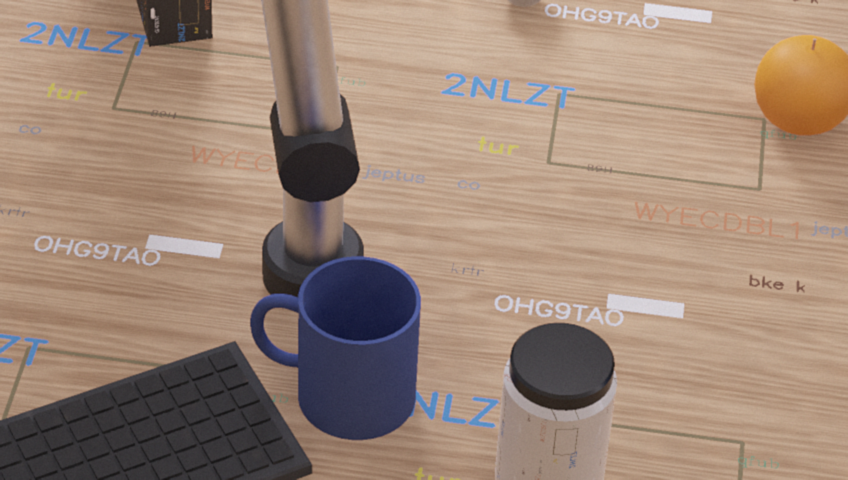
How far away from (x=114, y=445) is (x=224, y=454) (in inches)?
3.01

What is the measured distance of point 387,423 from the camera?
1756 millimetres

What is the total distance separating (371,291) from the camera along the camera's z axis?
1770mm

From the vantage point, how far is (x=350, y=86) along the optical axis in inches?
79.95

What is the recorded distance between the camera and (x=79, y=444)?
1.724 meters

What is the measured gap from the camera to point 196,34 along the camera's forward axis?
2059mm

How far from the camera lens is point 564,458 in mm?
1663

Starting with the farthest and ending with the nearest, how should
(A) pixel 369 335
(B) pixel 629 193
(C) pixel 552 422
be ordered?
(B) pixel 629 193 → (A) pixel 369 335 → (C) pixel 552 422

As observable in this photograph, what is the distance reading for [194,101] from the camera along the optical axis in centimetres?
201.0

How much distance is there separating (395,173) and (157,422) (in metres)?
0.325

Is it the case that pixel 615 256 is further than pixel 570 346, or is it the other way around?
pixel 615 256

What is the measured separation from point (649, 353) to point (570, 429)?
0.671ft

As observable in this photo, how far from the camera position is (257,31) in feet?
6.811

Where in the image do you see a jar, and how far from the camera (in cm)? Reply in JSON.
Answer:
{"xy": [556, 405], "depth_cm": 163.0}

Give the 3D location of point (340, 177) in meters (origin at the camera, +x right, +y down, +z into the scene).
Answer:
(-0.059, -0.044, 1.760)

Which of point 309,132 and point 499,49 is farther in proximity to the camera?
point 499,49

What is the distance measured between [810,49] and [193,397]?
1.889 feet

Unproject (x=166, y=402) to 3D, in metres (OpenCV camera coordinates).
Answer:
(-0.181, 0.114, 1.755)
